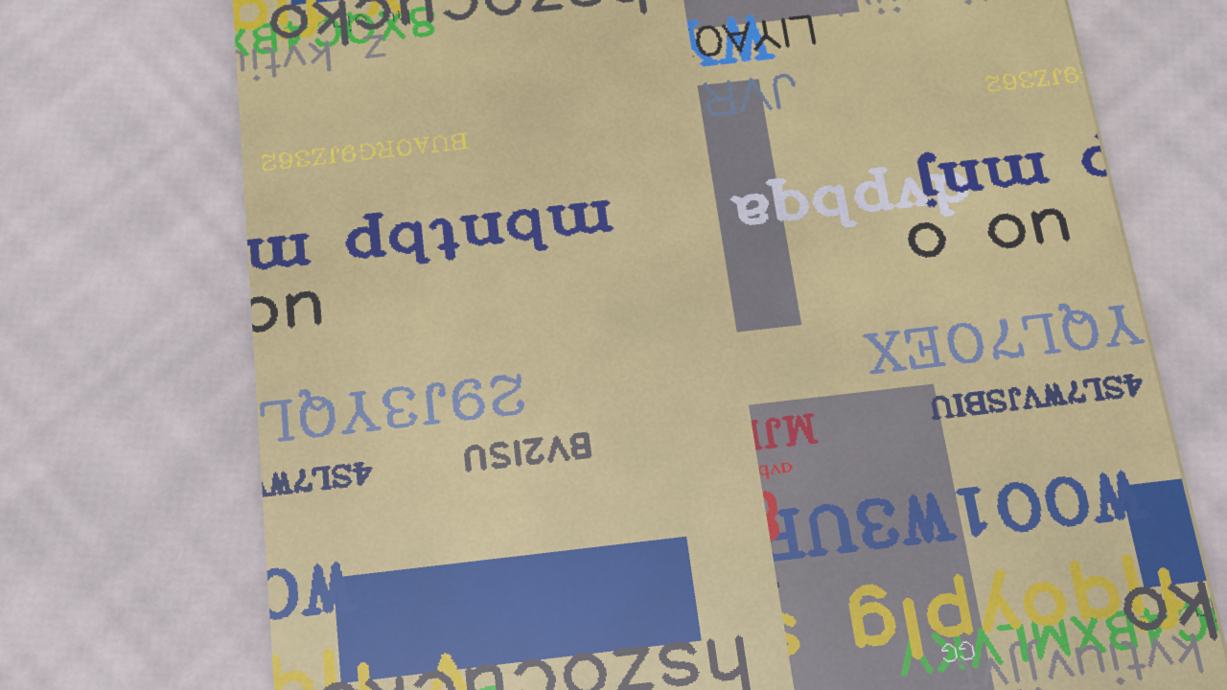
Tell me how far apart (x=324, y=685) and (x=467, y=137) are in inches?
4.57

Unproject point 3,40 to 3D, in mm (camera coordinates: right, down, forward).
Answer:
(-130, -65, 506)

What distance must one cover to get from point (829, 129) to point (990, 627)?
4.23 inches

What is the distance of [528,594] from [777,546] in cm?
4.7

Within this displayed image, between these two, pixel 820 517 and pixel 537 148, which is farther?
pixel 537 148

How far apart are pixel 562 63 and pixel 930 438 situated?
109mm

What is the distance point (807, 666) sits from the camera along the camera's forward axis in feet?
1.393

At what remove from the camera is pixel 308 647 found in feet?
1.401

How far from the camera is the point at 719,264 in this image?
46.0cm

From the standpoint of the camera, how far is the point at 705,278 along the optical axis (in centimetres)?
45.9

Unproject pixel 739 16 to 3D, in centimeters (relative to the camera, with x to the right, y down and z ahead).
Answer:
(2.6, -6.7, 48.5)

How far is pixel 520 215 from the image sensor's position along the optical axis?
465 mm

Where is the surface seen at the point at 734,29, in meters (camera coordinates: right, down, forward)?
(0.025, -0.065, 0.484)

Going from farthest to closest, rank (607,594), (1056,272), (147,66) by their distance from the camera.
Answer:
(147,66) > (1056,272) > (607,594)

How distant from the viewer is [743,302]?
1.498ft

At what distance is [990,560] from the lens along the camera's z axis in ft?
1.421

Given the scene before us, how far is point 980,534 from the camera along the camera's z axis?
43.5 cm

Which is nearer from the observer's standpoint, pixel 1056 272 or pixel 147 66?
pixel 1056 272

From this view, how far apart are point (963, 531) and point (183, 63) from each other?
19.4cm

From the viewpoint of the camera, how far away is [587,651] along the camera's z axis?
426 millimetres

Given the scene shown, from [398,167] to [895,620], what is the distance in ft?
0.438

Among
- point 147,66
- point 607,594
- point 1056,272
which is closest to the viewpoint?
point 607,594
